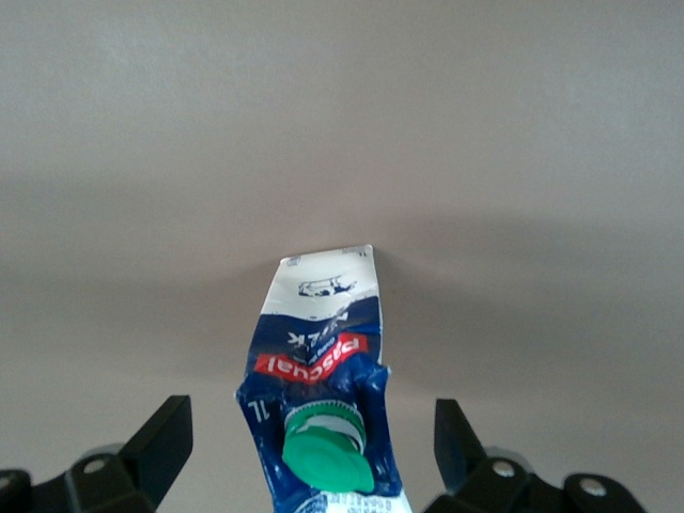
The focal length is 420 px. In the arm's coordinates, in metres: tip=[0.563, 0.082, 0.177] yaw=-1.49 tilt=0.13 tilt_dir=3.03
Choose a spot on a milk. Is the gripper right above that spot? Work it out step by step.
Milk: pixel (322, 332)
Spot straight below the gripper: (317, 408)
Offset right in the image ≈ -0.001 m
Offset up in the image ≈ 0.010 m
Image right, in the arm's axes = (cos(yaw), sin(yaw)) = (cos(-1.49), sin(-1.49)) = (0.081, -0.997)
Image up, in the arm's axes = (-sin(yaw), cos(yaw)) = (0.997, 0.081)
Move = offset right × image right + offset up × image up = -0.001 × (0.081, -0.997) + 0.010 × (0.997, 0.081) = (0.010, 0.002) m
New position = tip + move = (0.563, 0.082) + (0.010, 0.002) = (0.573, 0.084) m
Distance to move = √(0.010² + 0.002²) = 0.010 m
Lined up (within 0.02 m)? 0.010 < 0.02, so yes
